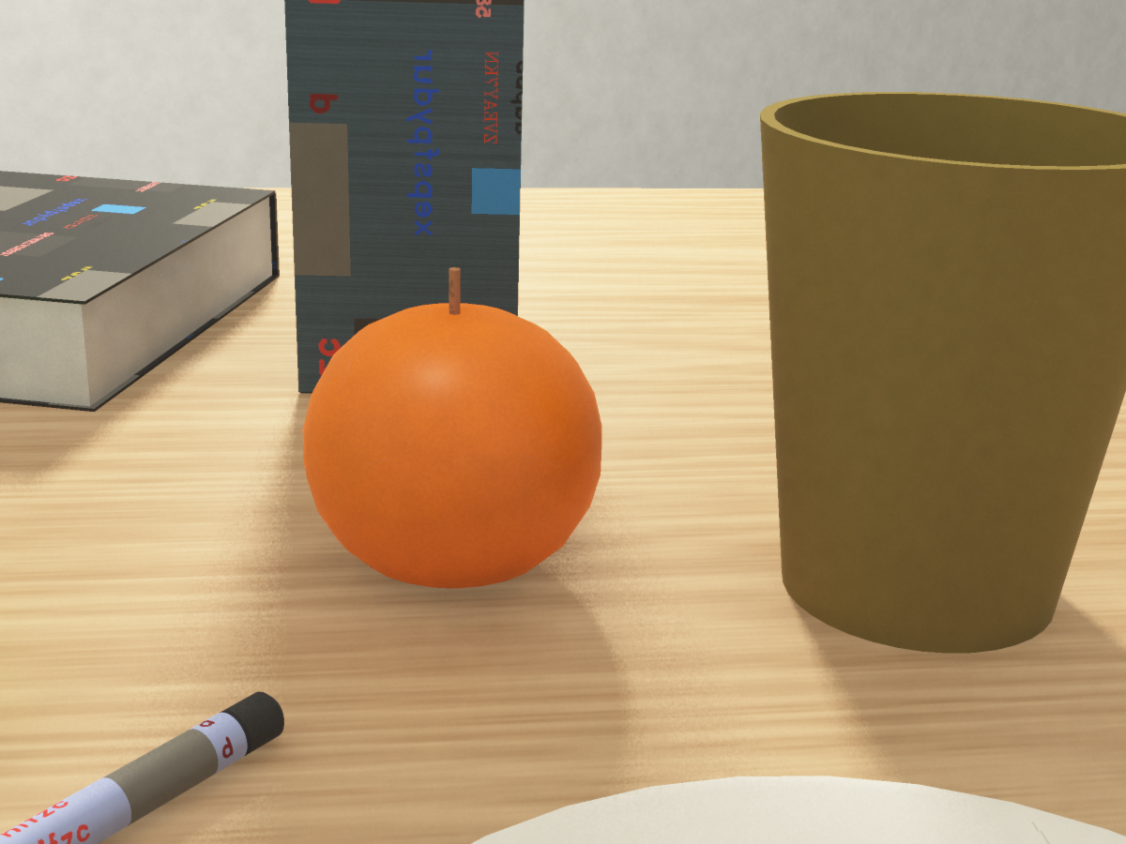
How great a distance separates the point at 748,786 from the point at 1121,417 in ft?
0.890

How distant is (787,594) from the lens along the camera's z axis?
0.348 meters

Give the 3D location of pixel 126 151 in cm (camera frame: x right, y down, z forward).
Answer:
(-86.6, -53.7, 297.3)

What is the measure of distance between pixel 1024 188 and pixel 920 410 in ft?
0.161

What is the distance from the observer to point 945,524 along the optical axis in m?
0.310

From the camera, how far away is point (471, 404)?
0.312 m

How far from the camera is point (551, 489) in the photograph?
321mm

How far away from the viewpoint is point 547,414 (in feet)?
1.048

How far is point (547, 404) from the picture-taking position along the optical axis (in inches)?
12.59

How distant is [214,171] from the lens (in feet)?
10.161

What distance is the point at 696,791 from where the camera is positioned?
9.49 inches

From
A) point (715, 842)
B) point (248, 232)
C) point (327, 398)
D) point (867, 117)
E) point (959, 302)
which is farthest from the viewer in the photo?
point (248, 232)

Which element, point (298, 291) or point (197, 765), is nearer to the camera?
point (197, 765)

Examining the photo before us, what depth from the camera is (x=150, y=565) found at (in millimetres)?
352

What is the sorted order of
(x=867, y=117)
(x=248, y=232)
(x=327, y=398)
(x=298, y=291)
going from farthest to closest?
1. (x=248, y=232)
2. (x=298, y=291)
3. (x=867, y=117)
4. (x=327, y=398)

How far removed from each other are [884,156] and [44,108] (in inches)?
111.42

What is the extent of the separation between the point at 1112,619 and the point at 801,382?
3.73 inches

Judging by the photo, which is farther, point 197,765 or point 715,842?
point 197,765

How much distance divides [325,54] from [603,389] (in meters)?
0.133

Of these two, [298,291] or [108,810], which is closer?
[108,810]

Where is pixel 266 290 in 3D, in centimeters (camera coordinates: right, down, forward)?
(-11.2, -5.0, 56.7)

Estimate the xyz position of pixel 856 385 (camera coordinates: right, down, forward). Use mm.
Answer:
(60, -7, 305)

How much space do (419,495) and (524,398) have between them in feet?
0.098
